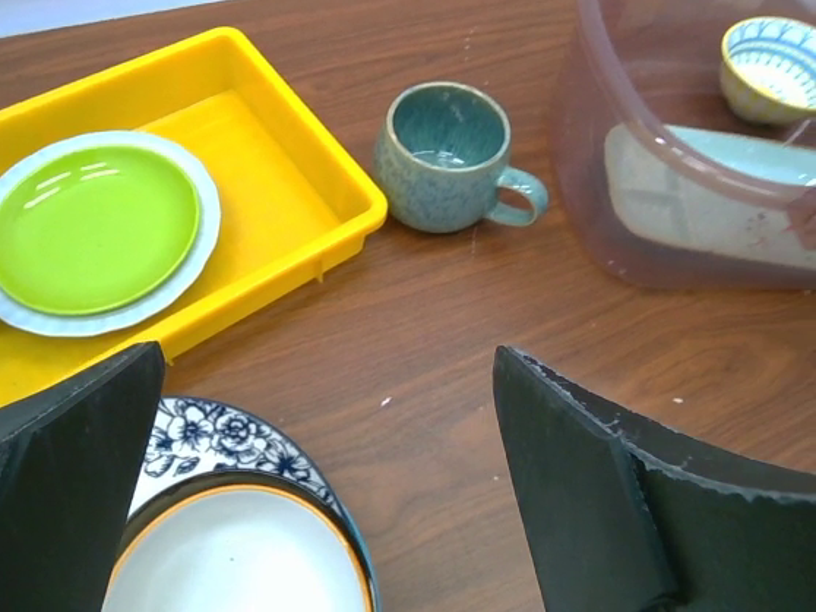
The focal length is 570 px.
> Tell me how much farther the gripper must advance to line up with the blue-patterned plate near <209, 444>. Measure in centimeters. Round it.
7 centimeters.
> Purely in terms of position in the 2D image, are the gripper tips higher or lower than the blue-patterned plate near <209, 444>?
The gripper tips are higher in the 2D image.
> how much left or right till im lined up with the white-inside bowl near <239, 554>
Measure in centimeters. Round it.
Just about 5 centimeters left.
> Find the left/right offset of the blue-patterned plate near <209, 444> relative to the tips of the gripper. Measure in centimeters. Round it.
For the blue-patterned plate near <209, 444>: 8 centimeters left.
